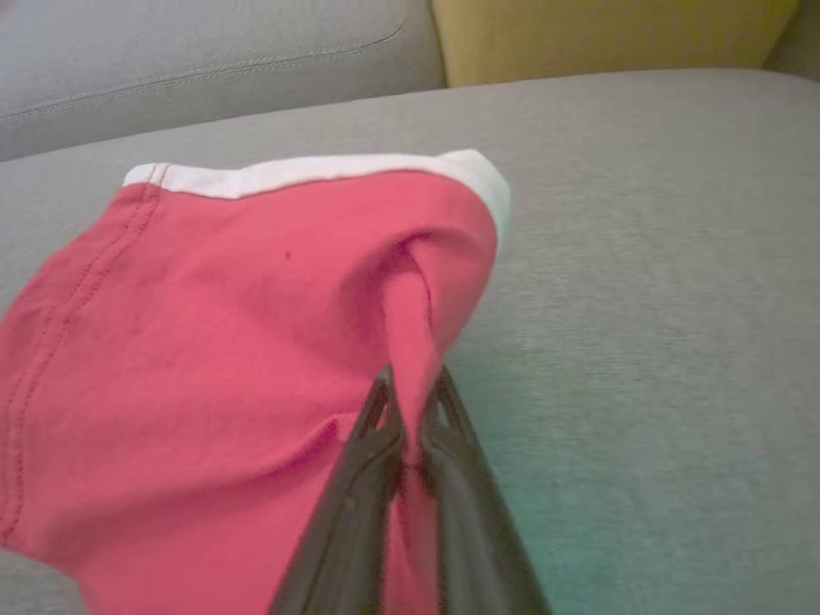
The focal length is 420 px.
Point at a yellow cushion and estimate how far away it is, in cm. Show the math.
Position in the image: (511, 39)
Opposite edges: (442, 43), (774, 43)
Size in pixels = 774 - 442 = 332 px
Physical size ≈ 31.0 cm
Depth = focal length × physical size / size in pixels = 420 × 31.0 / 332 = 39.2 cm
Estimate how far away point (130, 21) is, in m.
0.44
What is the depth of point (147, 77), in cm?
42.1
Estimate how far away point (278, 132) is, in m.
0.29
